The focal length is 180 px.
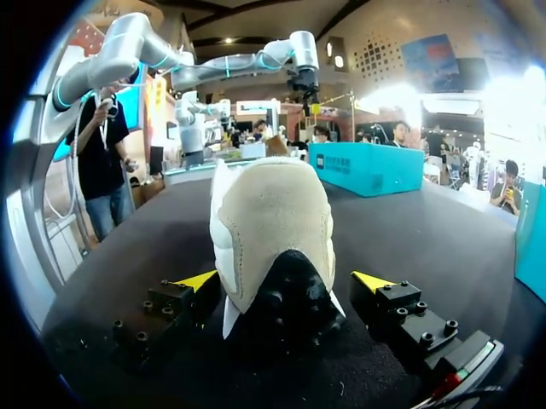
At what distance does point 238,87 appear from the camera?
4.869 m

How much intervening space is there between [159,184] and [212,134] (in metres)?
1.887

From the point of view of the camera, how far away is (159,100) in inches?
134.99

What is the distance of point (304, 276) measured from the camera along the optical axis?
0.068 meters

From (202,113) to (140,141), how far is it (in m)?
3.308

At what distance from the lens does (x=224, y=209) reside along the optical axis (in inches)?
3.21

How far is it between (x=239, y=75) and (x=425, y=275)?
0.849m

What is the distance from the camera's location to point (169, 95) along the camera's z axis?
3.804 metres

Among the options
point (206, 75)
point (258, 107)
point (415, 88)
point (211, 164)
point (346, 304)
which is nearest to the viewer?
point (346, 304)

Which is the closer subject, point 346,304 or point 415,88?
point 346,304

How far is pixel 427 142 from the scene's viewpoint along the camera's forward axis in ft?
10.452

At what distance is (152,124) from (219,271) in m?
5.310

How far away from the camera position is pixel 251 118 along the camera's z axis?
5307 mm

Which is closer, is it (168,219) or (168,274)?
(168,274)

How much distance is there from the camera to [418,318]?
0.159 ft

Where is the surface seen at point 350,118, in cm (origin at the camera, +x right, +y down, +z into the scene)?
(207.4, -292.8, 492.6)

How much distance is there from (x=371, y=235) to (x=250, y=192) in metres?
0.235

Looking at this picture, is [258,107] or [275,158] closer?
[275,158]

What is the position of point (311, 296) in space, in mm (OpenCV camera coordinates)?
(11, 37, 68)

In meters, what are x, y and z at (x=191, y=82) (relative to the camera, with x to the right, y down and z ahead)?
(-0.378, -0.514, 0.513)

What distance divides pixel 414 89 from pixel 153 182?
5636 millimetres

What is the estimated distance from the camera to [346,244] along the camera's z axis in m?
0.234

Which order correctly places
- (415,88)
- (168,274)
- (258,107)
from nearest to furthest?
(168,274), (415,88), (258,107)
